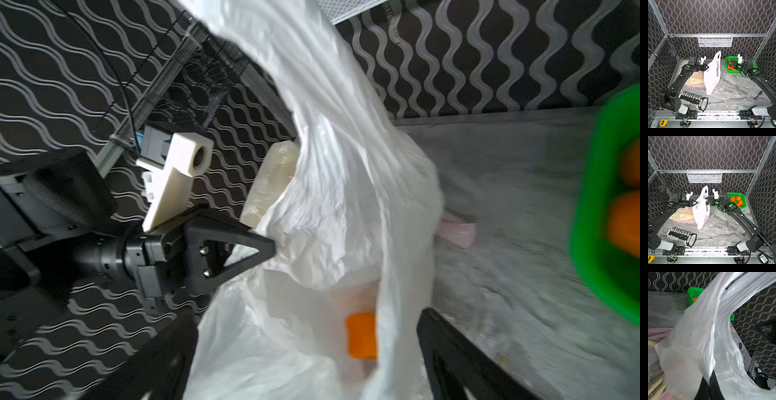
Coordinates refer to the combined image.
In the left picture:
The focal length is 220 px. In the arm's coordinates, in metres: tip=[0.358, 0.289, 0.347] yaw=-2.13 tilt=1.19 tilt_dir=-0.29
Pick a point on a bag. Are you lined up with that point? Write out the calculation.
Bag: pixel (329, 174)
Going straight down, the gripper lands at: (443, 362)
Error right in the picture ≈ -0.007 m
Error up in the picture ≈ 0.113 m
Picture right, in the arm's axes = (cos(yaw), sin(yaw)) = (cos(-2.13), sin(-2.13)) = (-0.531, -0.848)
Picture up, in the arm's axes = (-sin(yaw), cos(yaw)) = (0.848, -0.531)
Move = error right * picture right + error up * picture up = -0.007 * (-0.531, -0.848) + 0.113 * (0.848, -0.531) = (0.100, -0.054) m
Goal = tip + move = (0.358, 0.289) + (0.100, -0.054) = (0.458, 0.235) m
Distance to move = sqrt(0.100^2 + (-0.054)^2) = 0.114 m
Lined up (within 0.02 m)? 0.114 >= 0.02, so no
